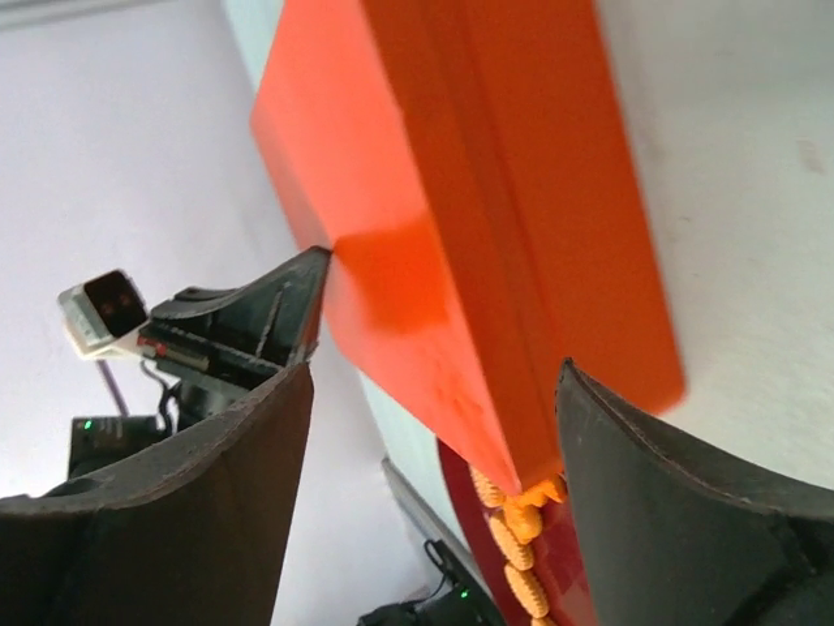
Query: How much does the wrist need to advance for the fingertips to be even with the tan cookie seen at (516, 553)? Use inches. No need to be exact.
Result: 2 inches
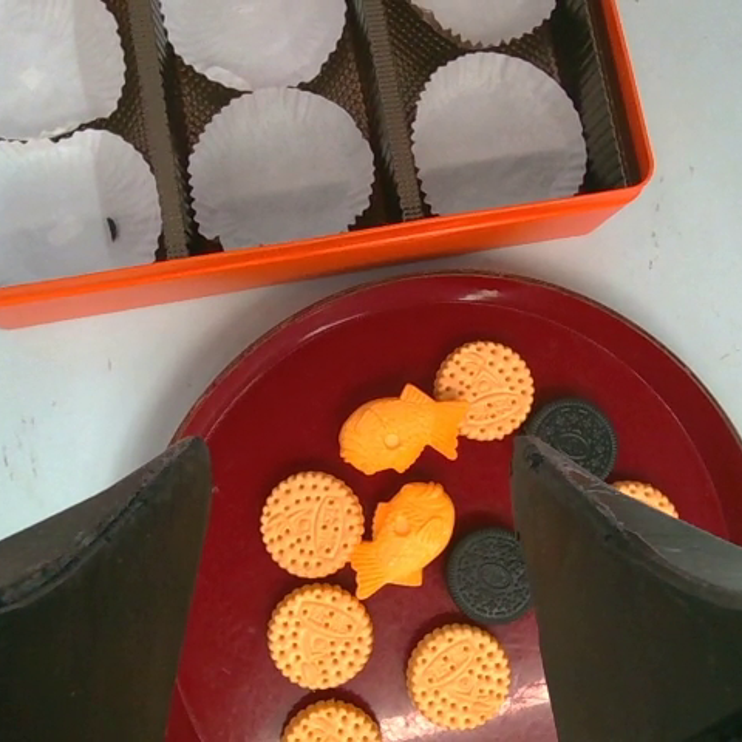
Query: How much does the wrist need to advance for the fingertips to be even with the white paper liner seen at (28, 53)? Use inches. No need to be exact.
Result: 10 inches
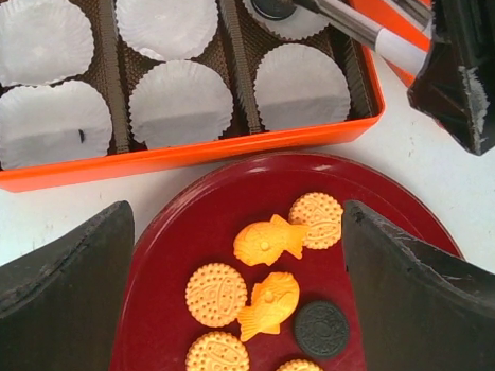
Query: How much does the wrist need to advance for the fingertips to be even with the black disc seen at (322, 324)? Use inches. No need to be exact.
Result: 2 inches
